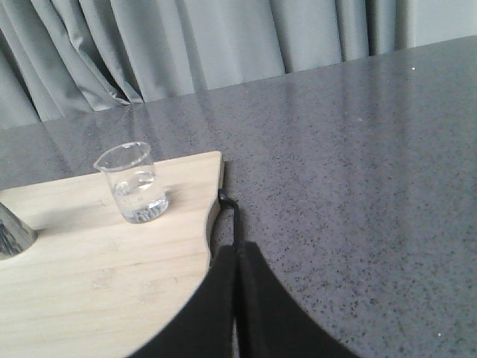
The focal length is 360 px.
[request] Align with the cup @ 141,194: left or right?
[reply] Left.
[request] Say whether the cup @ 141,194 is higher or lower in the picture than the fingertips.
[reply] Higher.
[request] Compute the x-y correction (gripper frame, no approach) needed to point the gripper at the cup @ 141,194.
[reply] Left: 8.8 cm, down: 6.5 cm.
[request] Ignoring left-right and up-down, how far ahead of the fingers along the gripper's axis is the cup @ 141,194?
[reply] 20.6 cm.
